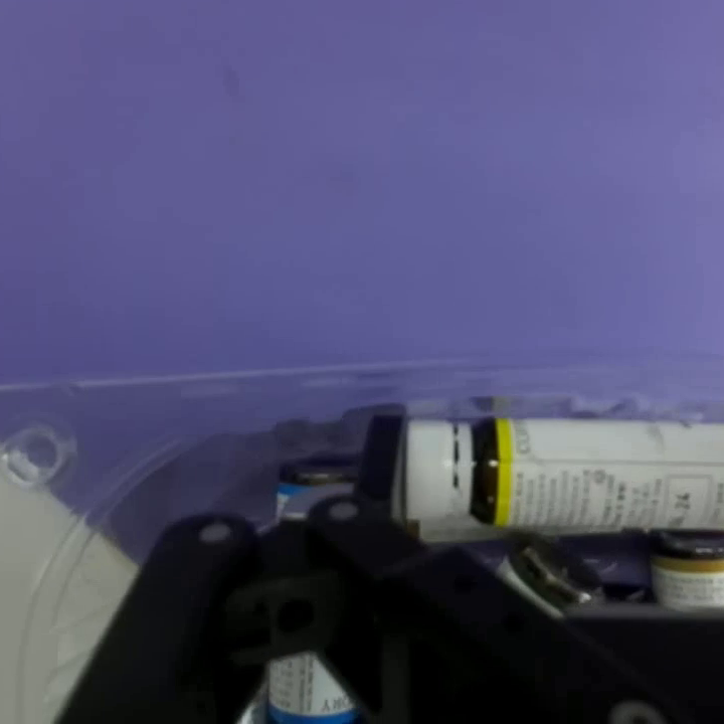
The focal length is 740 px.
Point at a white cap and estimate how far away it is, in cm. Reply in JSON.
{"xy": [438, 438], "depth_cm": 15.8}
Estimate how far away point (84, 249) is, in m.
0.198
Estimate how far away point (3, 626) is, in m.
0.196
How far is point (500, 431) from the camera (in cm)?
16.0
